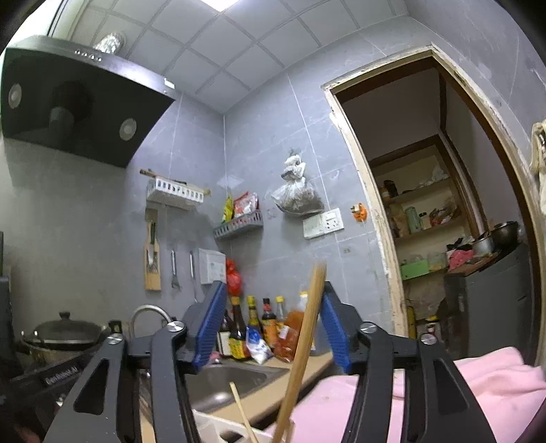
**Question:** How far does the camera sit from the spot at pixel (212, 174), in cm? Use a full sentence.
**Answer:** The spot at pixel (212, 174) appears at a camera distance of 120.9 cm.

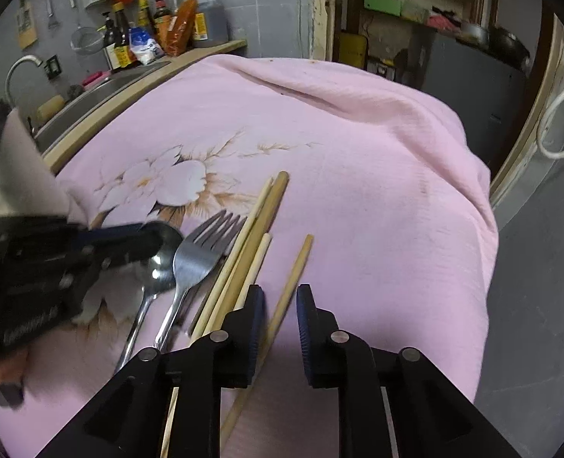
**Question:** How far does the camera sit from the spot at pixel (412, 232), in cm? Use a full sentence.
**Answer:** The spot at pixel (412, 232) appears at a camera distance of 13.7 cm.

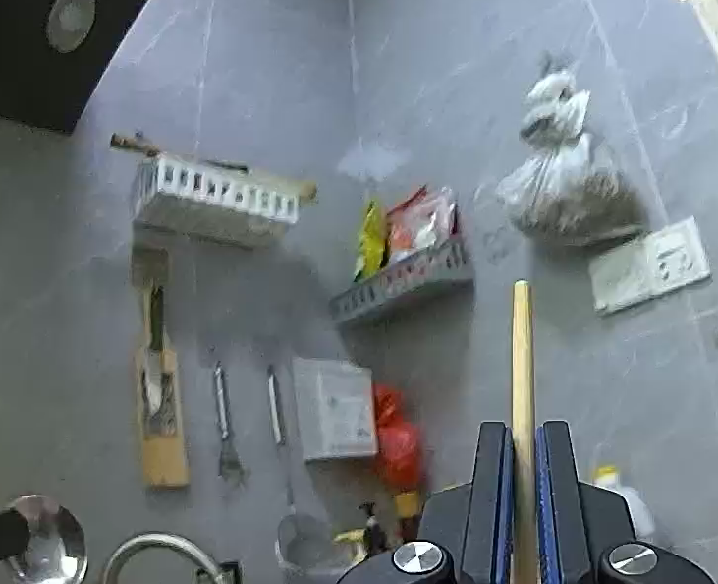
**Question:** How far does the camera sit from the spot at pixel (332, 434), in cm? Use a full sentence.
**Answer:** The spot at pixel (332, 434) appears at a camera distance of 91.6 cm.

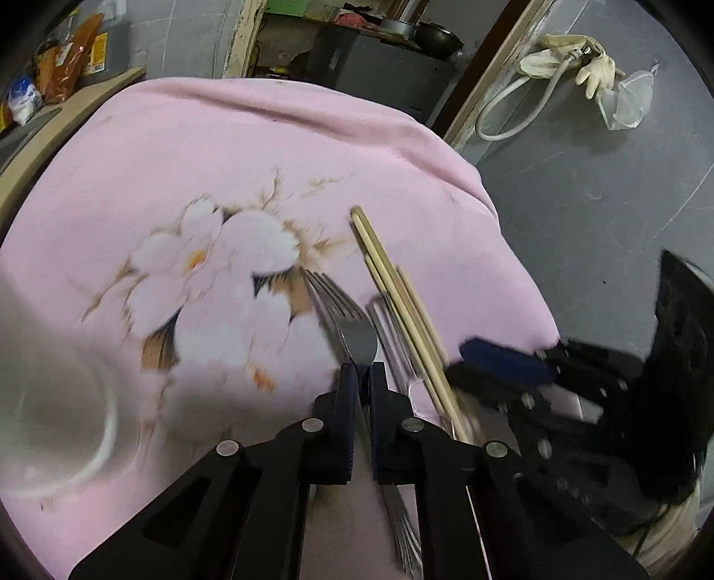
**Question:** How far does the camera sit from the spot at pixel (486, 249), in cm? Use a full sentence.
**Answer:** The spot at pixel (486, 249) appears at a camera distance of 22.2 cm.

